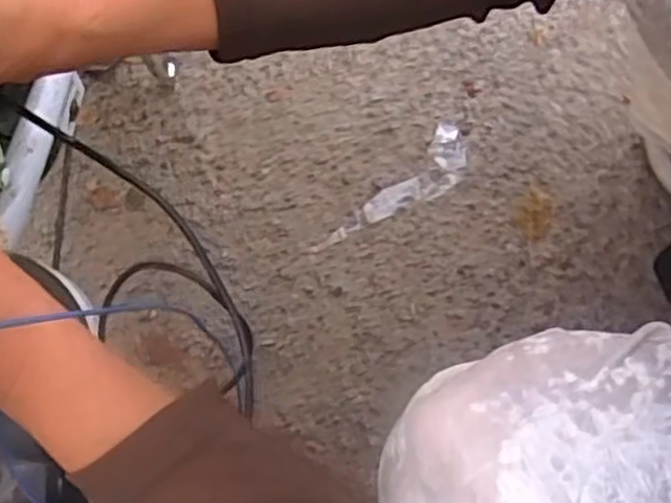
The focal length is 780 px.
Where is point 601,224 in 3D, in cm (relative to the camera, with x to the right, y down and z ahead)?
(26.2, -2.7, 77.8)

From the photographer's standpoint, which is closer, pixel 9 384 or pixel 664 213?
pixel 9 384

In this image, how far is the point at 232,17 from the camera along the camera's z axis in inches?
13.58

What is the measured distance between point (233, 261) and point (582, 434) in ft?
1.511

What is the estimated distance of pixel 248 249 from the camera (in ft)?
2.502

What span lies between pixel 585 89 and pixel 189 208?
16.87 inches

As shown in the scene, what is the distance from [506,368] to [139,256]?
18.13 inches

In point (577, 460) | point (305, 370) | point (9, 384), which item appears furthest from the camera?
point (305, 370)

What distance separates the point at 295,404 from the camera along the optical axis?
0.724 metres

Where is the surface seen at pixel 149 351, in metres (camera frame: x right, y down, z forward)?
(-0.177, 0.096, 0.735)

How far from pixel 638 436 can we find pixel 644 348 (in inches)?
2.90

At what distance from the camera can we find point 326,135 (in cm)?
79.4

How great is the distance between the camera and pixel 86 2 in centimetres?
30.1

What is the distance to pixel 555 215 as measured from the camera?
2.554 feet

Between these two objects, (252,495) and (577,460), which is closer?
(252,495)

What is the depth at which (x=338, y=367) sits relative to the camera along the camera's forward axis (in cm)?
73.3

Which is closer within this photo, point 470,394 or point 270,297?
point 470,394

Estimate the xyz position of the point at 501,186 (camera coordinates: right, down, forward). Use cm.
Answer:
(16.6, -6.5, 78.3)

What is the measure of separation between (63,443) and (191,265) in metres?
0.471

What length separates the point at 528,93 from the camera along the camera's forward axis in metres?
0.823

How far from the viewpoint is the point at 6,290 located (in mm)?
284

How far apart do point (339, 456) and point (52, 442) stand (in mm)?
448

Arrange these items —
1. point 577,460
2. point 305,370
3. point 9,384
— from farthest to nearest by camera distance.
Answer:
point 305,370 > point 577,460 > point 9,384
